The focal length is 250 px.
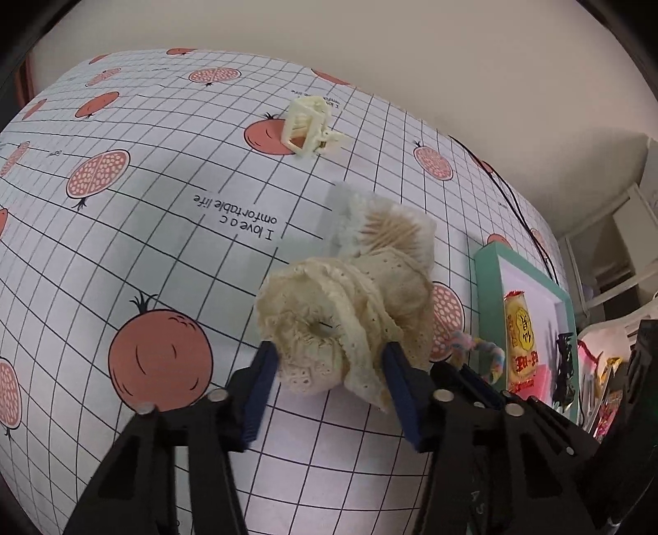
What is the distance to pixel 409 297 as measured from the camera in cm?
13.1

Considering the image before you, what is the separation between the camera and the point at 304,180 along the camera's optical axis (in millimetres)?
198

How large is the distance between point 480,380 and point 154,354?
19.8 centimetres

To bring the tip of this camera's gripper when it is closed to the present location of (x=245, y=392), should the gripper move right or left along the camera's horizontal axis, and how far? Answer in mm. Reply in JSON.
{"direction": "left", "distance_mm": 28}

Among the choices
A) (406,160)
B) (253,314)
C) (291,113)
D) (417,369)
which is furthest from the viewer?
(406,160)

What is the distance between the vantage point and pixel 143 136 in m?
0.17

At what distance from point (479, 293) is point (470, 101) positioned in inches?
13.98

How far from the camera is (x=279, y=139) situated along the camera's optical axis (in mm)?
210

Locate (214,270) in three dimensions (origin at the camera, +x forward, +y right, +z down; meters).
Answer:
(0.148, -0.071, -0.008)

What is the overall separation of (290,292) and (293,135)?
0.16 meters

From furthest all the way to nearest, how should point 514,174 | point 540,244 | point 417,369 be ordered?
point 514,174 → point 540,244 → point 417,369

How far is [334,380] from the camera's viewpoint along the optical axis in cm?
11.5

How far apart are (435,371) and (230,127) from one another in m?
0.27

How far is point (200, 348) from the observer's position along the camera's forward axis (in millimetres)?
128

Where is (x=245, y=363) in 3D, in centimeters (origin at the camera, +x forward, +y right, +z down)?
(13.4, -4.7, 4.6)

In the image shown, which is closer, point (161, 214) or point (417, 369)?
point (417, 369)

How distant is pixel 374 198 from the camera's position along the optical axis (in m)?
0.18

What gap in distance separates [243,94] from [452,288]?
312mm

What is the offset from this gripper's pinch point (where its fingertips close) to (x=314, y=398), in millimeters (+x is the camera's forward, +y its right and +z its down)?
(7, -7, 33)

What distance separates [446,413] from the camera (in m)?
0.06

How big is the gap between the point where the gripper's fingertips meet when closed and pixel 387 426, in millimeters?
72

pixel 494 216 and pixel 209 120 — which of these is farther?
pixel 494 216

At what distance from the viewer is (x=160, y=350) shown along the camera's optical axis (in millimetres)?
119

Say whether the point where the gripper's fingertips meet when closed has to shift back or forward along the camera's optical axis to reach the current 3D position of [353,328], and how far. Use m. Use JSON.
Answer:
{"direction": "back", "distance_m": 0.023}

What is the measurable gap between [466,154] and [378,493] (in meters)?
0.46

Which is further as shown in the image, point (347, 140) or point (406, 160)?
point (406, 160)

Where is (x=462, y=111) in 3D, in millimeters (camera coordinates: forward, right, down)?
(326, 240, -306)
